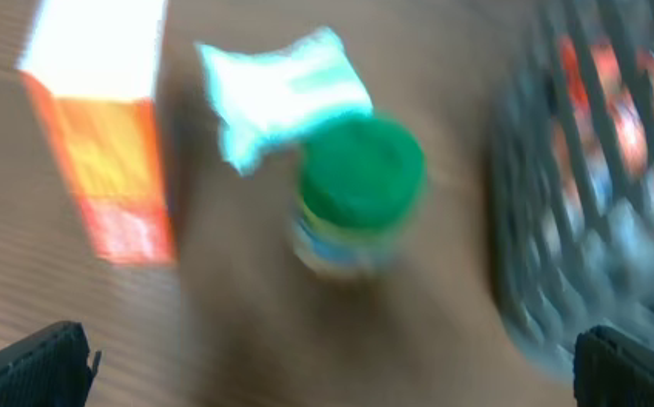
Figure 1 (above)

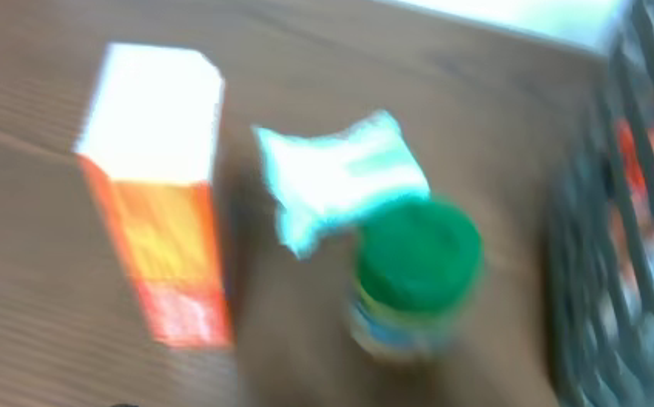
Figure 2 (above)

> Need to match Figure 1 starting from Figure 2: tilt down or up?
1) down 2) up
1) down
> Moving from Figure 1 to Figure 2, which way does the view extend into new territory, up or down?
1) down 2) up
2) up
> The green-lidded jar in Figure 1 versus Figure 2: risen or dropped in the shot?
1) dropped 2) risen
2) risen
